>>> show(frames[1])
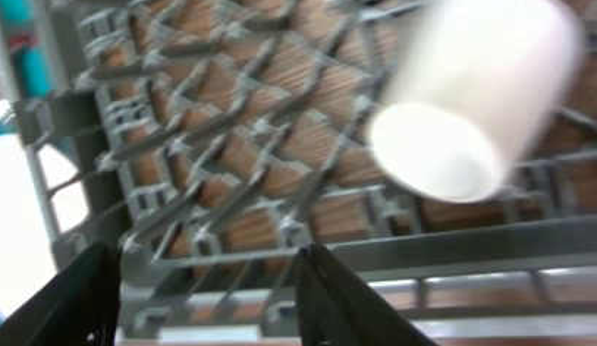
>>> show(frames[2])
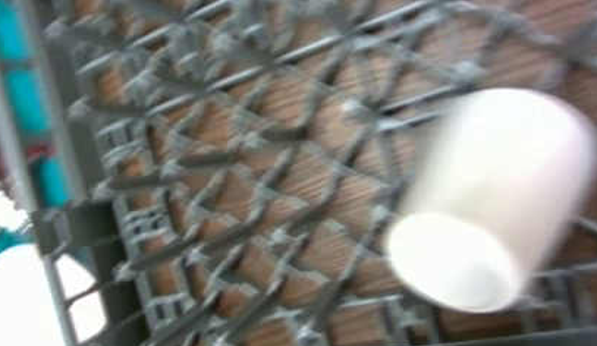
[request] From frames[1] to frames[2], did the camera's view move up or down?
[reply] up
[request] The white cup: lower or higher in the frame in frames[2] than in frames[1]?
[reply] lower
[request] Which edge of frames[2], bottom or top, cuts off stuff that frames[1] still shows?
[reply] bottom
